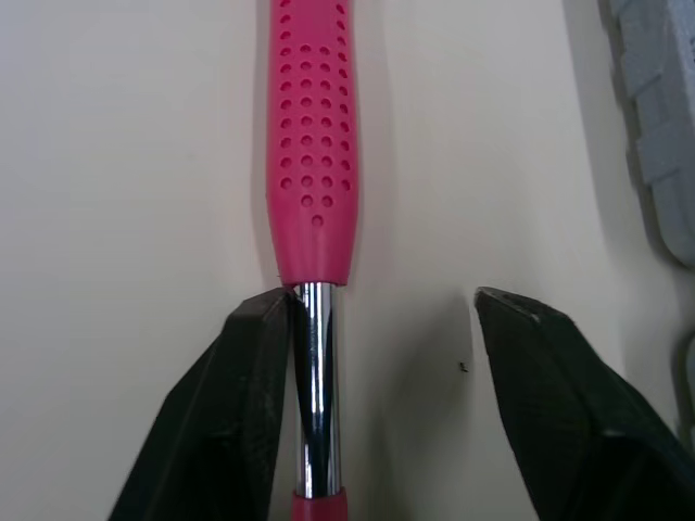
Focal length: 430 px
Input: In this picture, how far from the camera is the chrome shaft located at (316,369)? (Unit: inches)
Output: That's 3.8 inches.
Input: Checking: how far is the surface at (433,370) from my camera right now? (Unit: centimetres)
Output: About 10.2 centimetres from the camera.
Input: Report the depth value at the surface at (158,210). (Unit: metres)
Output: 0.102 metres from the camera.
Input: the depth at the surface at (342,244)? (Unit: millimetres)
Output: Close to 99 millimetres.
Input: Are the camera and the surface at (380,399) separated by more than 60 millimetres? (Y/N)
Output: Y
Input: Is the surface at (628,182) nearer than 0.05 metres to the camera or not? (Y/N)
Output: N
